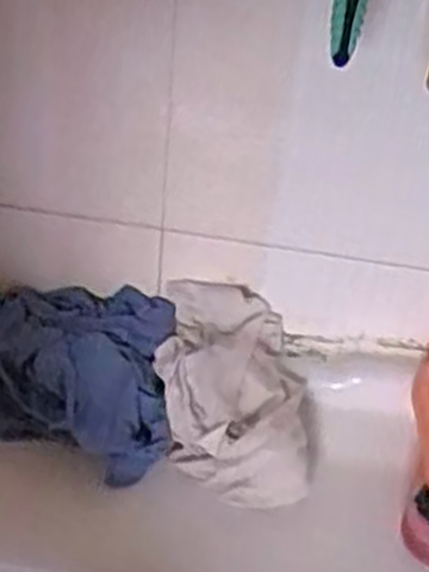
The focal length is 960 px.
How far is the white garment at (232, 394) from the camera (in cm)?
65.4
